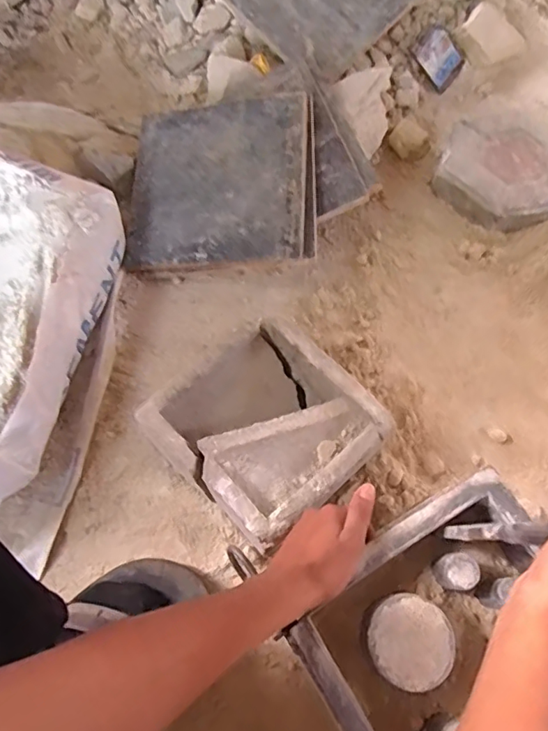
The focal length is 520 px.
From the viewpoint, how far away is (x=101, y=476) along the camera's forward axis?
63.0 cm

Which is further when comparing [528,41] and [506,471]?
[528,41]

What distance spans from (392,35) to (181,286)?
0.55 meters

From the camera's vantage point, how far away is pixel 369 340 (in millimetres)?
693

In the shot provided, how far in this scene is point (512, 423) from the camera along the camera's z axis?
653 mm

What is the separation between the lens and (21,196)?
671mm

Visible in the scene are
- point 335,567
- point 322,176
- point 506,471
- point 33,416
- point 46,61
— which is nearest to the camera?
point 335,567

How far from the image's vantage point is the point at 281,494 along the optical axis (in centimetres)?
55.2

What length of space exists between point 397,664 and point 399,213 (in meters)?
0.59

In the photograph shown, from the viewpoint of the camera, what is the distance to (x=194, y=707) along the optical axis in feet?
1.77

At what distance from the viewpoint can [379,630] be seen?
1.499 feet

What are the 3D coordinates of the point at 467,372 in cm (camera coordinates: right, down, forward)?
(25.3, 0.9, 68.1)

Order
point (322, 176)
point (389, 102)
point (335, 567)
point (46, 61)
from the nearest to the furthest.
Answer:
1. point (335, 567)
2. point (322, 176)
3. point (389, 102)
4. point (46, 61)

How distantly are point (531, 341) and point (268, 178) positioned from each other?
414 millimetres

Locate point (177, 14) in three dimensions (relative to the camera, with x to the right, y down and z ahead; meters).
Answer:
(-0.165, -0.598, 0.890)

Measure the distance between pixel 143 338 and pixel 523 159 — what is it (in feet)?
1.95

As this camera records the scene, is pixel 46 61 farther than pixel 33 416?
Yes

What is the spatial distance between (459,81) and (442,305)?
433 mm

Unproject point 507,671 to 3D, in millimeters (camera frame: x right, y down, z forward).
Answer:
(124, 162, 277)

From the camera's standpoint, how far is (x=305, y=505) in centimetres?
51.9

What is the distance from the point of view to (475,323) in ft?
2.32

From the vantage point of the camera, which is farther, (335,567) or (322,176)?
(322,176)

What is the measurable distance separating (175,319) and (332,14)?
0.54 metres
